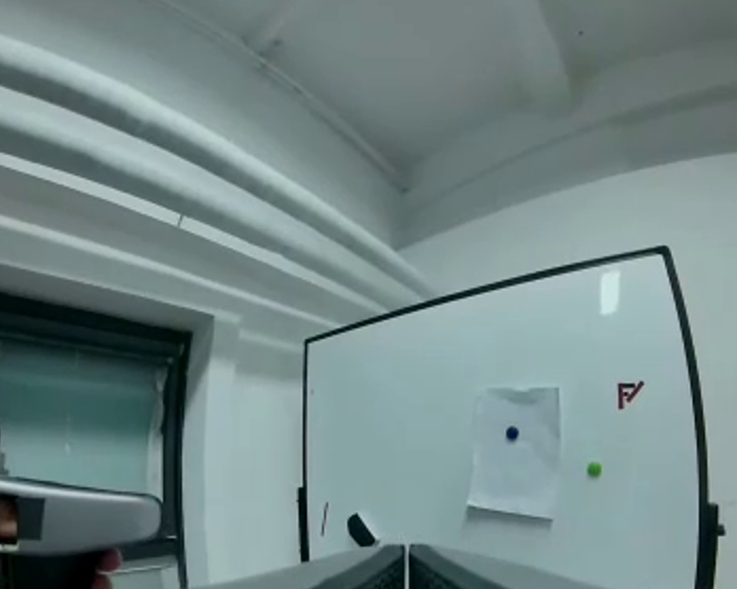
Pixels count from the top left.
How far from the spot at 541,157 is the sheet located at 519,454, in mm? A rough figure will do. Digits only.
1783

depth check: the sheet located at 519,454 vs the spot at 212,401, which is farther
spot at 212,401

Tell me the depth offset from the spot at 621,522 to the spot at 541,157. In mm, please. A rough figure will do. Digits only.
1340

How far is the spot at 483,227 from me, looking through this camera, in mm? A rough figure will do. Digits only.
1772

